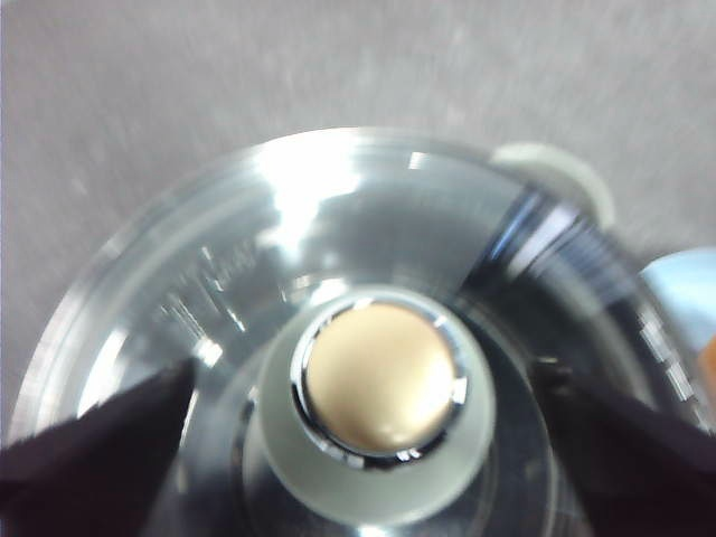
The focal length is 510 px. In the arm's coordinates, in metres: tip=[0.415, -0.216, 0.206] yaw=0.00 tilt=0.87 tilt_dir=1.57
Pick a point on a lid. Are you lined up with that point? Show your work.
Lid: pixel (307, 223)
Where the gripper would land if it went straight down: (366, 371)
Gap right in the picture ≈ -0.026 m
Gap up in the picture ≈ 0.089 m
Picture right, in the arm's axes = (cos(yaw), sin(yaw)) = (cos(0.00), sin(0.00)) = (1.000, 0.000)
Picture up, in the arm's axes = (-sin(yaw), cos(yaw)) = (0.000, 1.000)
Move = gap right * picture right + gap up * picture up = -0.026 * (1.000, 0.000) + 0.089 * (0.000, 1.000) = (-0.026, 0.089) m
Goal = tip + move = (0.415, -0.216) + (-0.026, 0.089) = (0.389, -0.127) m
Distance to move = sqrt((-0.026)^2 + 0.089^2) = 0.093 m
Lined up (within 0.02 m)? 0.093 >= 0.02, so no
